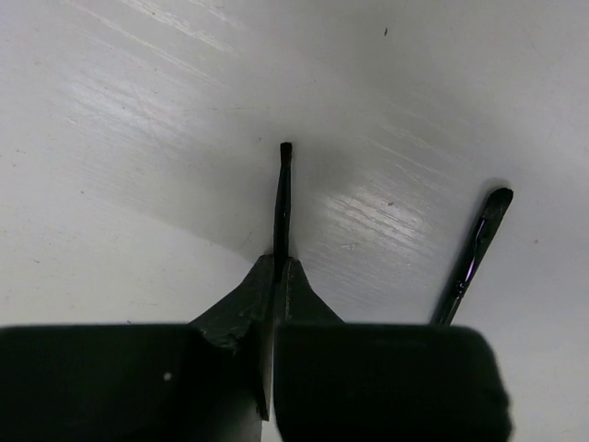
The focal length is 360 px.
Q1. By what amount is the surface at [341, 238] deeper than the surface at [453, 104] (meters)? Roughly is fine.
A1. about 0.03 m

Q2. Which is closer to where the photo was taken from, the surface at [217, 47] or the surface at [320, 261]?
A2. the surface at [217, 47]

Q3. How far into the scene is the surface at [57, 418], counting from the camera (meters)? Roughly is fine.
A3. about 0.03 m

